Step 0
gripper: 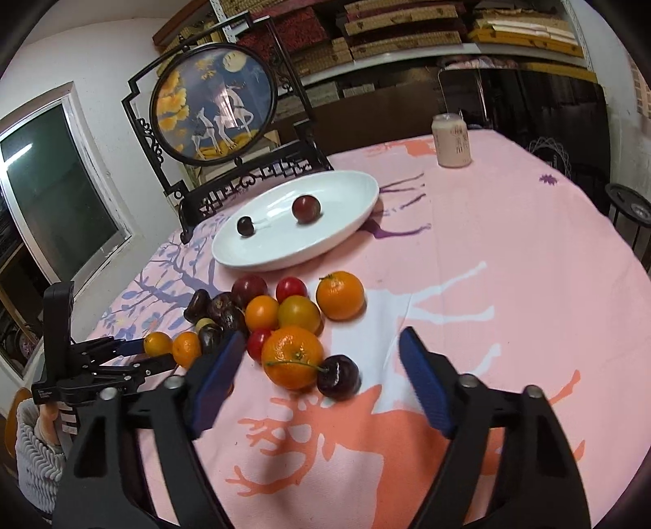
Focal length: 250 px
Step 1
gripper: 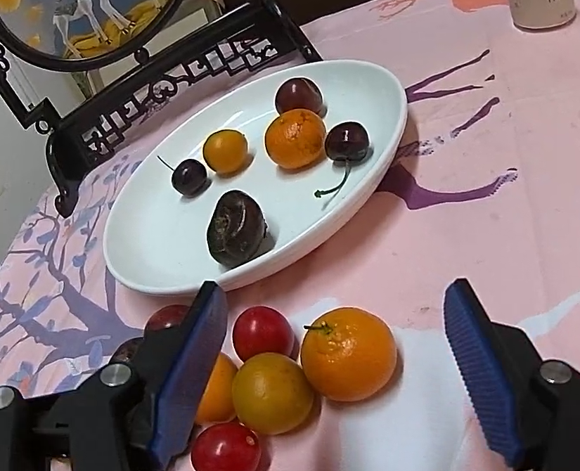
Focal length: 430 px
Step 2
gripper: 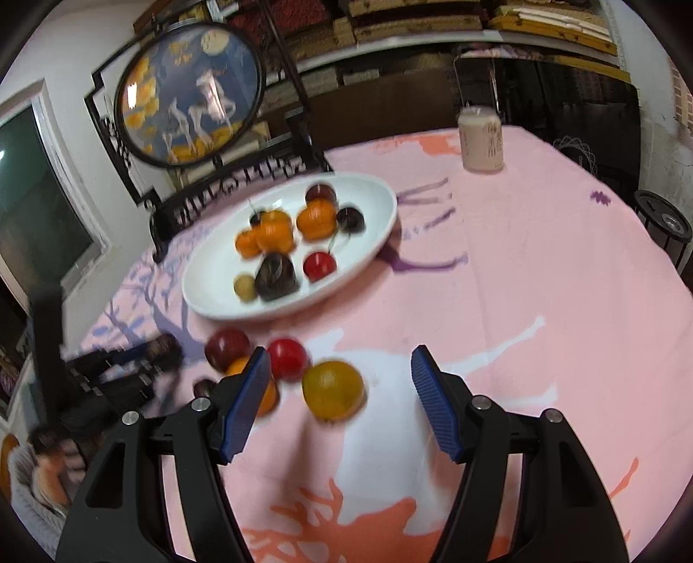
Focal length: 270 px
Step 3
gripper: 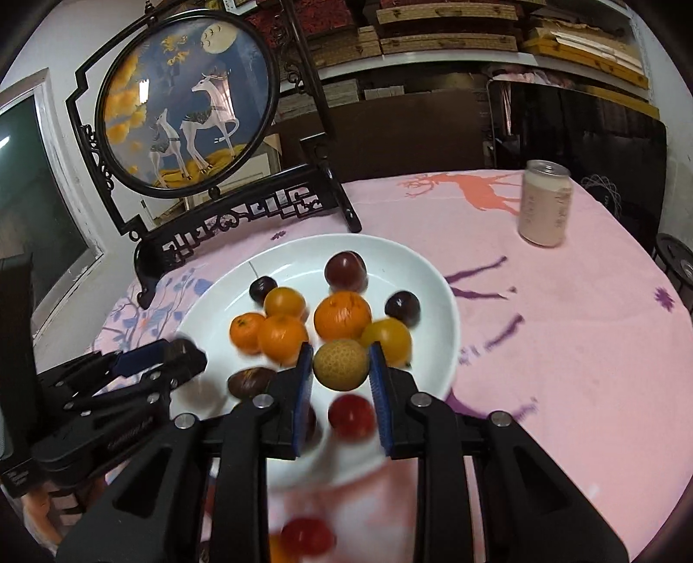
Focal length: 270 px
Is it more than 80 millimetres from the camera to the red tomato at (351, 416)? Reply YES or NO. YES
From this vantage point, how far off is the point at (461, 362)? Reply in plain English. About 179 millimetres.
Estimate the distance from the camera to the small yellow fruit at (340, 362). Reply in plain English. The camera is 105 millimetres from the small yellow fruit at (340, 362).
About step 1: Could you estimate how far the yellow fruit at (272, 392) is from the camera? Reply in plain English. 171 millimetres or so.
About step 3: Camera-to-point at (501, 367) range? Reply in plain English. Depth: 164 millimetres.
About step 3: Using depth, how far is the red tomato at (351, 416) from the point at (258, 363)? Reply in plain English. It comes to 113 millimetres.
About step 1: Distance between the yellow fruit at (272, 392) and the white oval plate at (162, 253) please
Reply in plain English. About 186 millimetres, straight-line.
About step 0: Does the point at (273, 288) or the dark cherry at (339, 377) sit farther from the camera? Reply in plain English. The point at (273, 288) is the more distant one.
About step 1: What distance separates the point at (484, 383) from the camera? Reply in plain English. 85 millimetres, roughly.
